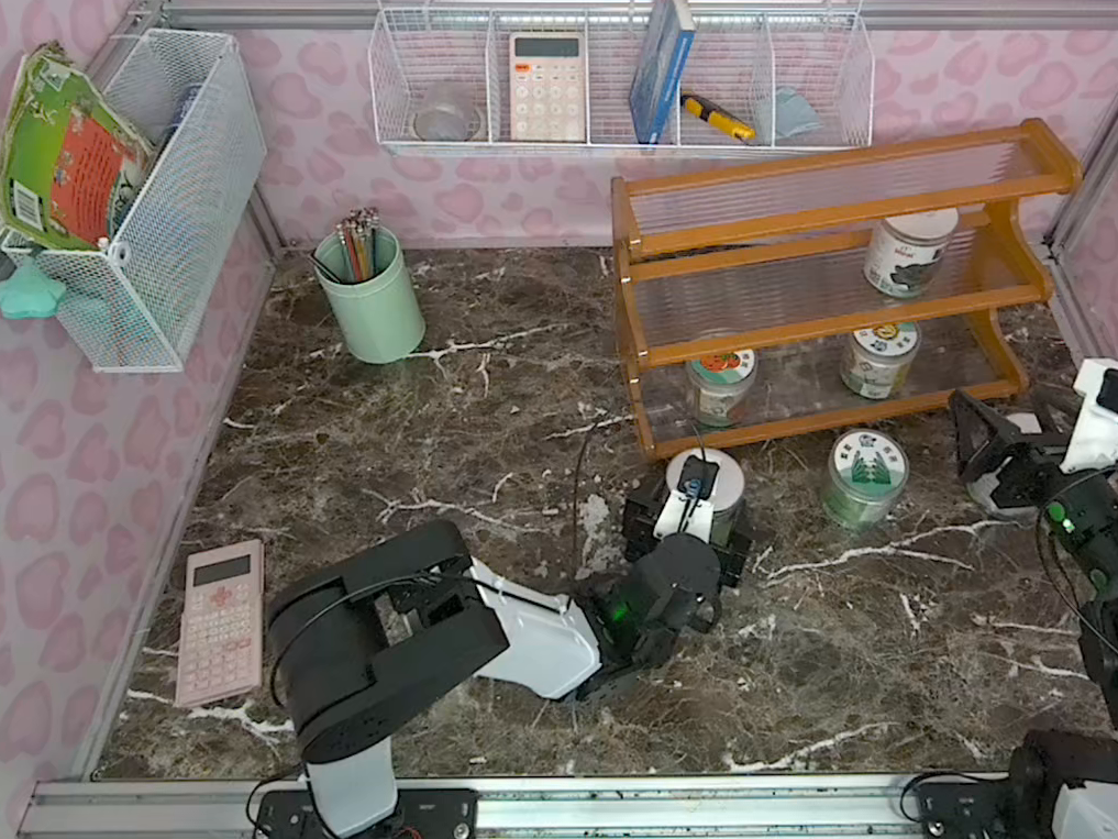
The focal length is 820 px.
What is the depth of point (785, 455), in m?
1.003
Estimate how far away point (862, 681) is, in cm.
83.7
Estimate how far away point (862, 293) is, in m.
0.976
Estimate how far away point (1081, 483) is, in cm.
65.4
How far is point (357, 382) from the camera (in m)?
1.081
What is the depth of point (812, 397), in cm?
106.1
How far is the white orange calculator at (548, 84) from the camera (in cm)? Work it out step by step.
Physical size ≈ 12.5 cm
Edges: (548, 30), (548, 139)
Size in the image = 139 - 30 = 109 px
Distance = focal length * physical size / size in the image = 820 * 12.5 / 109 = 94.0 cm
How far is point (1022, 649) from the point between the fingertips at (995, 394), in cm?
30.0
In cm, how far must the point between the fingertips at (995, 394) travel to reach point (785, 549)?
30.2
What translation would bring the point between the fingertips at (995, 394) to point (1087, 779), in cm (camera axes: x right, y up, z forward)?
2.1, -28.8, -11.4
